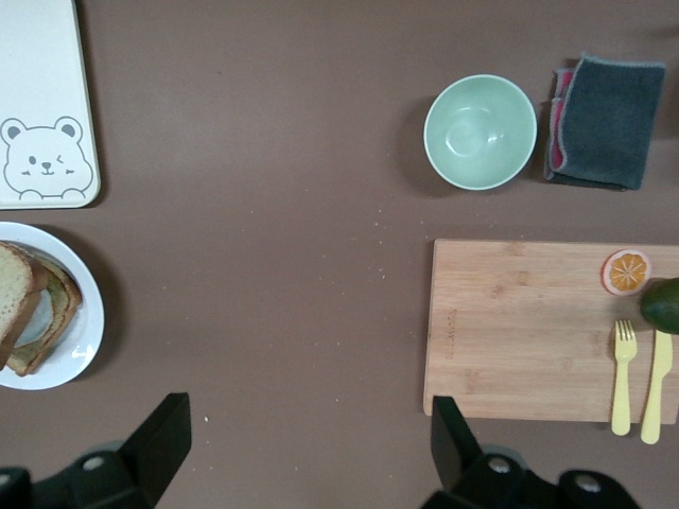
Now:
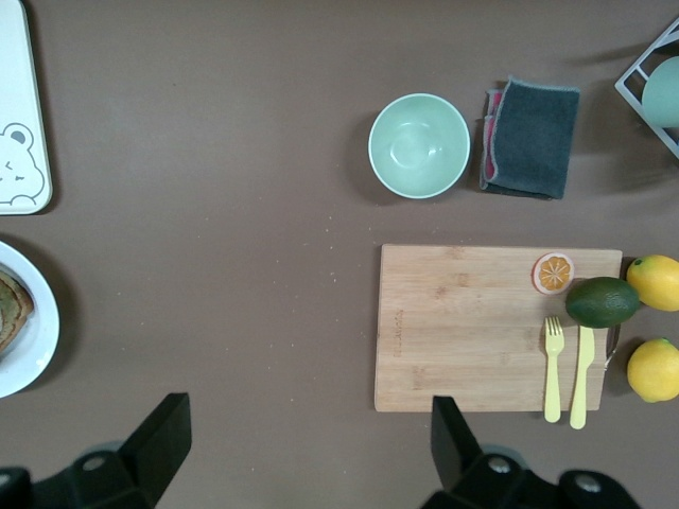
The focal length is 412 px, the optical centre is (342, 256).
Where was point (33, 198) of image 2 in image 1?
[82, 192]
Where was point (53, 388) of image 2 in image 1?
[101, 380]
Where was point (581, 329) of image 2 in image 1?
[657, 334]
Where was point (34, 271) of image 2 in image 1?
[80, 264]
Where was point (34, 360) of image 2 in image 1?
[82, 351]
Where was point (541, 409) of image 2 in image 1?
[608, 420]
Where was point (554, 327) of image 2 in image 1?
[625, 331]
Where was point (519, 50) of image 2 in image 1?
[593, 23]
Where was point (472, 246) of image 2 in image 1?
[534, 242]
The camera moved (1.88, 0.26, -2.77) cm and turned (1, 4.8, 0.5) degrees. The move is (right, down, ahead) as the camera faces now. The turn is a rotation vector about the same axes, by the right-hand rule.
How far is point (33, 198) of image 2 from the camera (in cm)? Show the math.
In image 1: (82, 192)
Lens distortion: small
Corrected for the turn = (82, 192) rotated by (-1, -4.8, -0.5) degrees = (31, 198)
Shift in x = 31 − 33 = -2 px, too small to triangulate
Estimated depth ≈ 51.9 cm
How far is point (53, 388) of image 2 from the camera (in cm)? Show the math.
In image 1: (101, 380)
Lens distortion: small
Corrected for the turn = (101, 380) rotated by (-1, -4.8, -0.5) degrees = (52, 397)
Shift in y = 397 − 388 = 9 px, too small to triangulate
Estimated depth ≈ 56.9 cm
